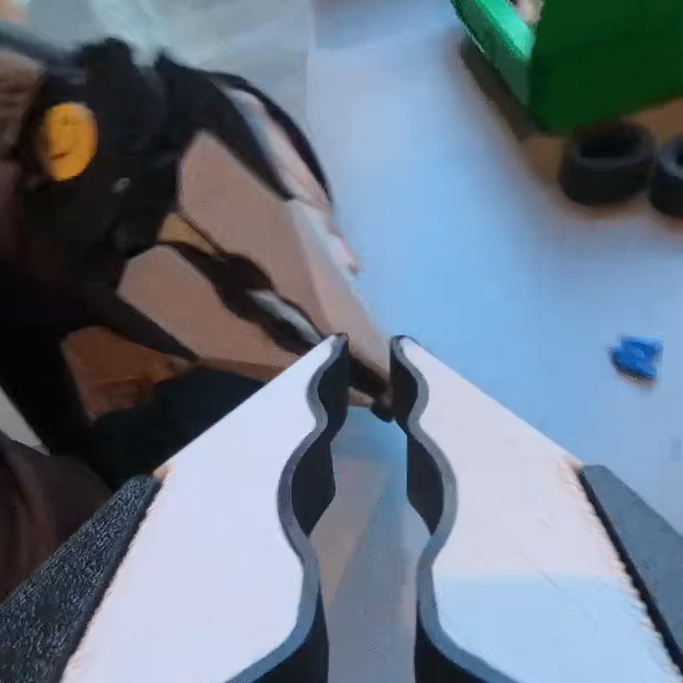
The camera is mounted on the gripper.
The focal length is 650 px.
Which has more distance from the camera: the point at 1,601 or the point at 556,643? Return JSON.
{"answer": "point at 1,601"}
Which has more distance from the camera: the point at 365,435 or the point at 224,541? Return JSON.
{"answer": "point at 365,435"}
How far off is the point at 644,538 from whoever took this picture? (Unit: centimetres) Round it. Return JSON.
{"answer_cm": 8}
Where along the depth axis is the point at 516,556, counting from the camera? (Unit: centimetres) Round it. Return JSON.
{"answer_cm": 8}
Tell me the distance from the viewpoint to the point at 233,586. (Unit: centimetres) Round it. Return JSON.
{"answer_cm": 8}
